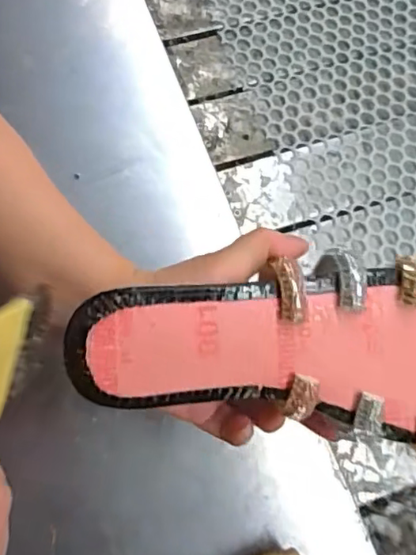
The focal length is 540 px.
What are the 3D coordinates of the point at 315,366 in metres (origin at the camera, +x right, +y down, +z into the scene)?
(0.050, 0.040, 0.307)

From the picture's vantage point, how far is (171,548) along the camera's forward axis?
395 millimetres

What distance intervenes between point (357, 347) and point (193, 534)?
177 mm

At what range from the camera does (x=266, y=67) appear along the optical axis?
492 millimetres

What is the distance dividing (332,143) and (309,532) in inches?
11.43

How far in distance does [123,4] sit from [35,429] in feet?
1.171

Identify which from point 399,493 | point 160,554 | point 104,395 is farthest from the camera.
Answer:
point 399,493

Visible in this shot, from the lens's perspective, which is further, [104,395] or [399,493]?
[399,493]

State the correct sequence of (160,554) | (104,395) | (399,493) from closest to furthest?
(104,395), (160,554), (399,493)

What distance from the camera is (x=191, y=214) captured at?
0.424 m

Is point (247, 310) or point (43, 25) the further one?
point (43, 25)

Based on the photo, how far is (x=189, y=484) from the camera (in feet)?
1.315

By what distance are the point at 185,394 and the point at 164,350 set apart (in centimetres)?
2.4

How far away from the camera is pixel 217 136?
47.3 centimetres

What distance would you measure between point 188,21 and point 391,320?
331 mm

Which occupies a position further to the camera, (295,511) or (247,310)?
(295,511)

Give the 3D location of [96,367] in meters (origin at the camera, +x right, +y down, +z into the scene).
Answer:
(-0.056, 0.041, 0.272)

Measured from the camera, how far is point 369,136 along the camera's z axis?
498 millimetres

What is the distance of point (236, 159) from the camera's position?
473 mm

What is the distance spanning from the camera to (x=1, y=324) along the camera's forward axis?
24.3 cm

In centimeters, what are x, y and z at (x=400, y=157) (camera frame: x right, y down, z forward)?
(16.5, -11.0, 50.1)

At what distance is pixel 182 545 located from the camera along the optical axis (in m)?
0.397

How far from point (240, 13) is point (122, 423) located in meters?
0.376
